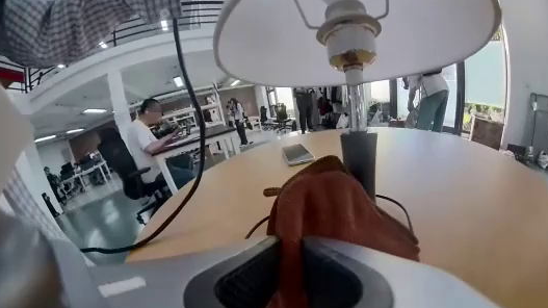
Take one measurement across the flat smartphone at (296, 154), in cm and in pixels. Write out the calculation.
Actual size ≈ 8.1 cm
Edges: (284, 157), (310, 152)
Size in pixels = √((310 − 284)² + (157 − 152)²) = 26 px
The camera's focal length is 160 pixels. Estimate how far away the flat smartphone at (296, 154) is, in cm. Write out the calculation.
Distance = focal length × actual size / size in pixels = 160 × 8.1 / 26 = 49.8 cm
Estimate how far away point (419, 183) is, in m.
0.252
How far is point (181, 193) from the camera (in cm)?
36.7
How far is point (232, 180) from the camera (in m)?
0.399
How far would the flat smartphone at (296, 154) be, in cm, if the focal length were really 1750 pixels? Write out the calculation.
Distance = focal length × actual size / size in pixels = 1750 × 8.1 / 26 = 545.2 cm
